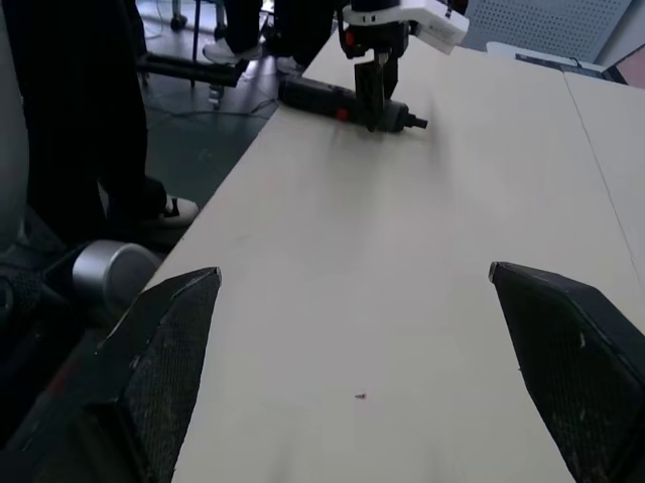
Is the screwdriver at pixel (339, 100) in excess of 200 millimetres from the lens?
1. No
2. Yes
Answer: 2
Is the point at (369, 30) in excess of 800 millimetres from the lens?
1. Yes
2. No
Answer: 2
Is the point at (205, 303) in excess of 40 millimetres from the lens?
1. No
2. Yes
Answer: 2
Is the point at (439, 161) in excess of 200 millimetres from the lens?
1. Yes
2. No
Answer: 1
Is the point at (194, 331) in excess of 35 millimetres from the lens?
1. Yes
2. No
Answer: 1
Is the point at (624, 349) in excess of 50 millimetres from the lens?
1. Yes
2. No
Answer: 1
